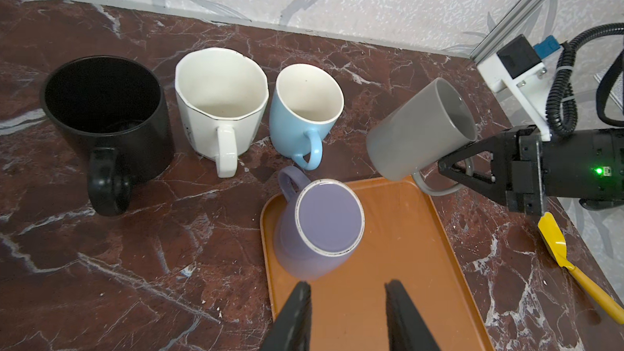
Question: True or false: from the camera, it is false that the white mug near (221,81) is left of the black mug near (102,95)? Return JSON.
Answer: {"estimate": "true"}

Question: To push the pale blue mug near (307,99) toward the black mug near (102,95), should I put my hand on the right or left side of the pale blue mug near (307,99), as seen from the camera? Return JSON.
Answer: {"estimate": "right"}

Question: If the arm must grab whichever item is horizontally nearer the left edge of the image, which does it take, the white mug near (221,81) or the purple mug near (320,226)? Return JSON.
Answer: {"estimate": "the white mug"}

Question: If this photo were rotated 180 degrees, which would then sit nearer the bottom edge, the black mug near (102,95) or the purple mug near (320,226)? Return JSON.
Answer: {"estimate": "the black mug"}

